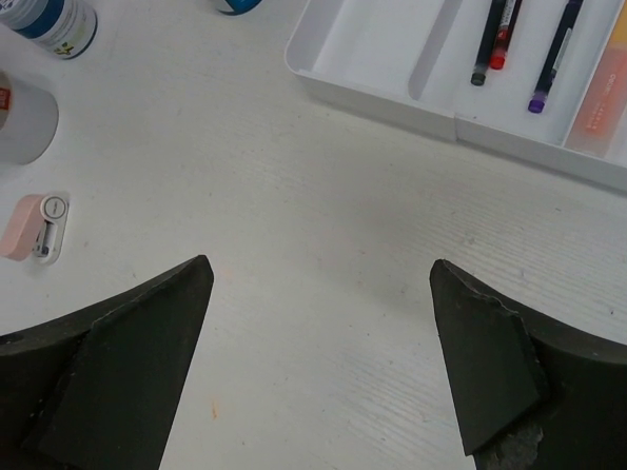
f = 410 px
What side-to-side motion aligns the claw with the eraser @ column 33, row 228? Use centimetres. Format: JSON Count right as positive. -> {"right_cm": -27.1}
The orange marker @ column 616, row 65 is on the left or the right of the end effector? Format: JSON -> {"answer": "right"}
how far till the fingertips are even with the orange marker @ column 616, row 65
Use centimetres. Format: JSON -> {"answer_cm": 15.1}
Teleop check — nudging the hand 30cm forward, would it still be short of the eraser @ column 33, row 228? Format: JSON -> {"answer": false}
